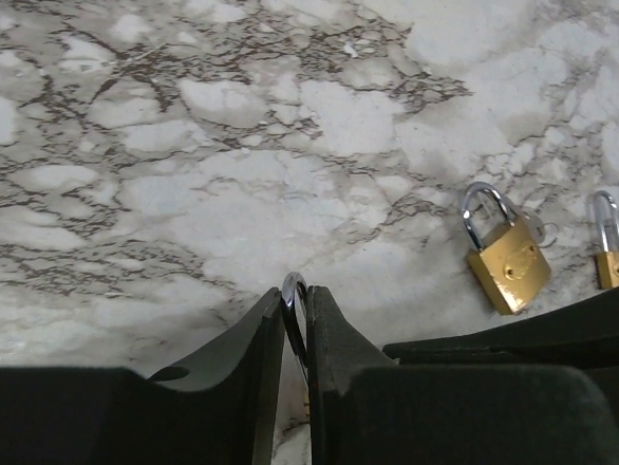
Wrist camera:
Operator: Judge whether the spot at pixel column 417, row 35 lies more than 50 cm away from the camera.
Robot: nope
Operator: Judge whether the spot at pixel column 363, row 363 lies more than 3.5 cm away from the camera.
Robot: yep
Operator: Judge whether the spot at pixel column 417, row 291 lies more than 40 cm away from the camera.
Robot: nope
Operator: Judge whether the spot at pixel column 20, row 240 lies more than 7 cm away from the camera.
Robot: yep
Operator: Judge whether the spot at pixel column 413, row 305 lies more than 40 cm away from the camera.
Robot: nope
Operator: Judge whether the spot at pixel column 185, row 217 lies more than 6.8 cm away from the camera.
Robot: yep
